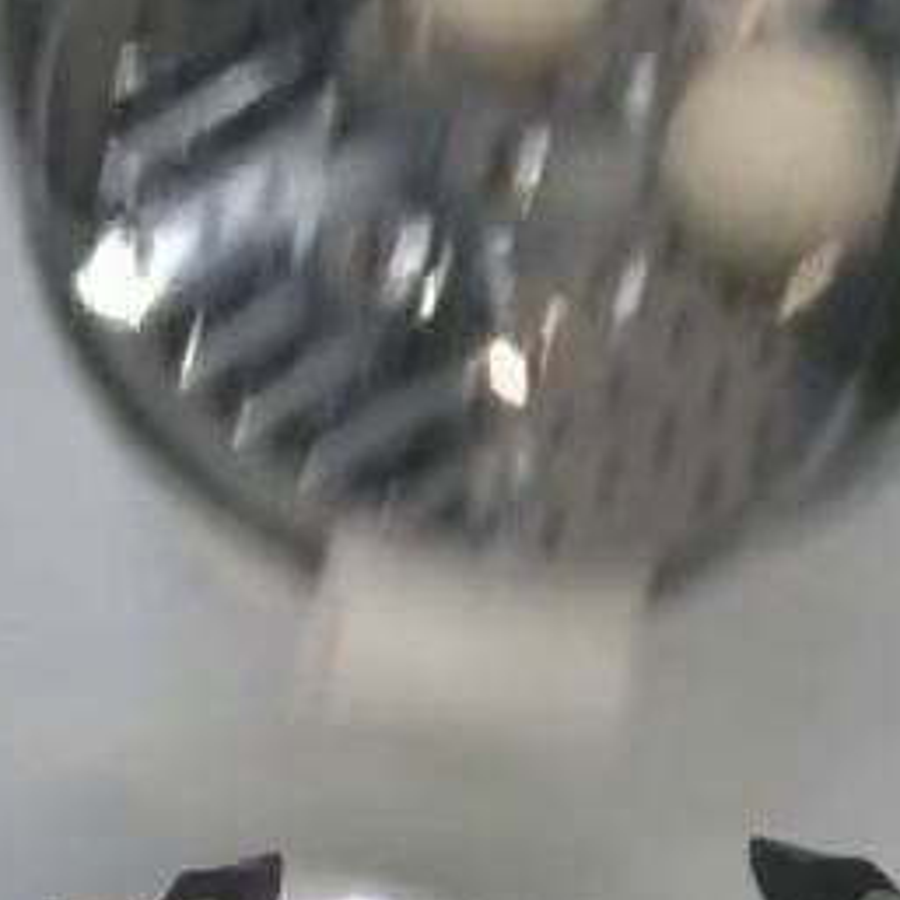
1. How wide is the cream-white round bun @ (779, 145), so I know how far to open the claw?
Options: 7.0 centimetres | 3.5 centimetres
7.0 centimetres
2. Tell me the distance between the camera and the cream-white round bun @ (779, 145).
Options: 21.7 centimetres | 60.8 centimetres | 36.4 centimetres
36.4 centimetres
